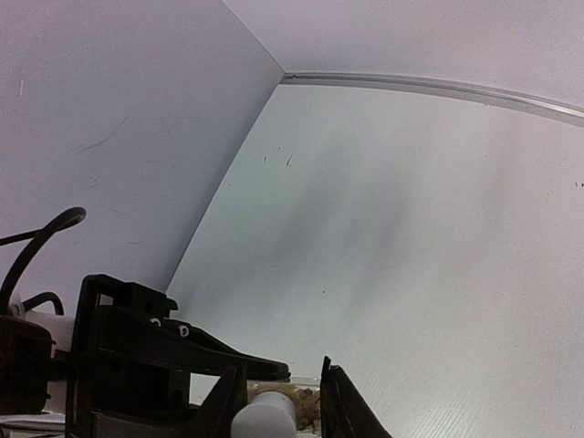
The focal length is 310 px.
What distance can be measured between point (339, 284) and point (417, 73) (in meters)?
0.40

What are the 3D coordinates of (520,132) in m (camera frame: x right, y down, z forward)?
(0.348, -0.129, 0.363)

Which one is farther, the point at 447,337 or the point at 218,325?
the point at 218,325

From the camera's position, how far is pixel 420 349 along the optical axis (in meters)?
0.35

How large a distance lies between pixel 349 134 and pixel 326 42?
0.662 ft

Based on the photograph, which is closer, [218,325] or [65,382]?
[65,382]

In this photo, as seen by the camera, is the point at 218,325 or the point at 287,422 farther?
the point at 218,325

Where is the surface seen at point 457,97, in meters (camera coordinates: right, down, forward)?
(0.289, -0.206, 0.447)

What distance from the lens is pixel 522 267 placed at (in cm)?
31.0

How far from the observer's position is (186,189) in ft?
2.11

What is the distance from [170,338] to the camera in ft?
0.38

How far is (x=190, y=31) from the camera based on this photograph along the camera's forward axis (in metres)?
0.53

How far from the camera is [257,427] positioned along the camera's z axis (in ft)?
0.22

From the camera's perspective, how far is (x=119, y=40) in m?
0.44

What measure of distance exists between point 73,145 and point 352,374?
56.9cm

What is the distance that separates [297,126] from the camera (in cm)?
61.4

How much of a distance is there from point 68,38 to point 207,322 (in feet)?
1.85
